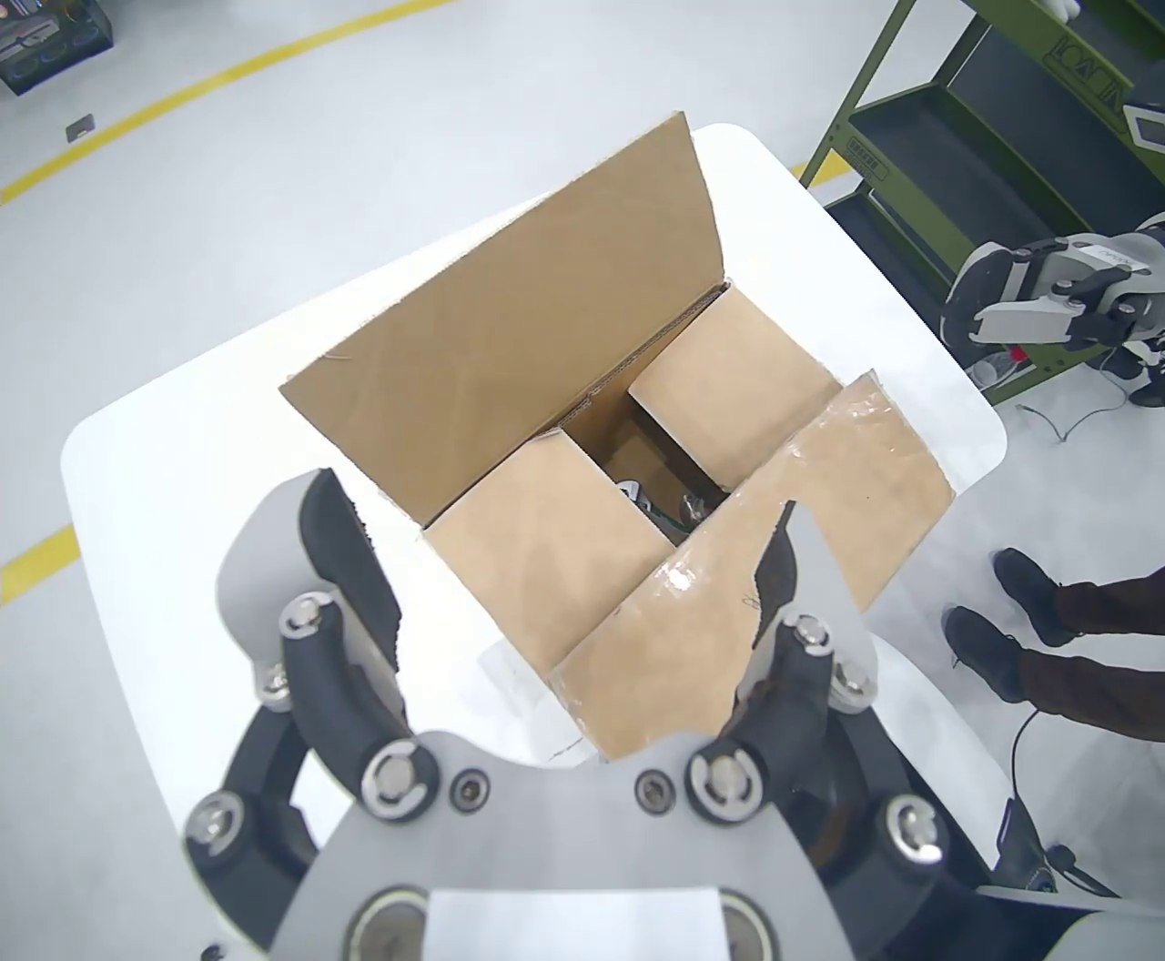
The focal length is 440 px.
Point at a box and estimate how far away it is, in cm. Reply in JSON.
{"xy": [487, 401], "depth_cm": 28.3}
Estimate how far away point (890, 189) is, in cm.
81.2
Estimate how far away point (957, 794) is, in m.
0.616
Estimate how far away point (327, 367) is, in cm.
22.1
